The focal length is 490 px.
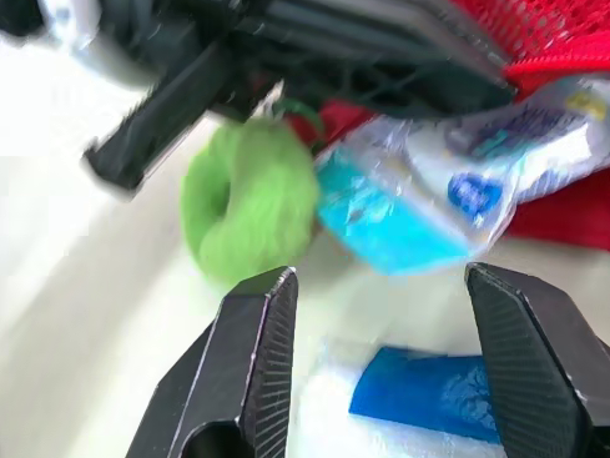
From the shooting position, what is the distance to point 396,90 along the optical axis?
0.12m

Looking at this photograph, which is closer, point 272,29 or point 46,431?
point 272,29

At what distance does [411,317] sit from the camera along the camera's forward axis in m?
0.14

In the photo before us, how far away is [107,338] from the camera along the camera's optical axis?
22.7 centimetres

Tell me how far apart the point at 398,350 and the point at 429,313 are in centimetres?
1.4

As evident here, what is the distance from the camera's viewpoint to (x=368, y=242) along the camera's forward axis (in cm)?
13.9

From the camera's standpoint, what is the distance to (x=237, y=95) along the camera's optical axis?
15.0 centimetres

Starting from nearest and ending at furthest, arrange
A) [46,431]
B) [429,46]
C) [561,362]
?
[561,362] → [429,46] → [46,431]

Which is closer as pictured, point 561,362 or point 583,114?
point 561,362

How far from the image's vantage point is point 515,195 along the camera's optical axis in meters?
0.12

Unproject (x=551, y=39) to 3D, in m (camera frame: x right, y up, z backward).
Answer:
(0.063, 0.048, -0.123)

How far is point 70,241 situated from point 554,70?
26.1 centimetres

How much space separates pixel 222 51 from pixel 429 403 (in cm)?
10.6

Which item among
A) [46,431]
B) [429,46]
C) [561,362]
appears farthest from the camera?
[46,431]

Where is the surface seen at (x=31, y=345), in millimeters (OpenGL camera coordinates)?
(-146, -62, -263)

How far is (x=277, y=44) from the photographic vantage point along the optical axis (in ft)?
0.41

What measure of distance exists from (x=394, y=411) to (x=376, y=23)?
0.10m

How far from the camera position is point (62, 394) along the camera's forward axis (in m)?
0.23

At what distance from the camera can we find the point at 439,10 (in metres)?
0.12

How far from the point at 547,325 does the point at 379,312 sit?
0.283 ft

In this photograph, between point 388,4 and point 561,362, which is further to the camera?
point 388,4

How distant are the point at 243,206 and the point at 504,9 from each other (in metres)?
0.09

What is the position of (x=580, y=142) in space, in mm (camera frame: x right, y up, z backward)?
(65, 20, -112)
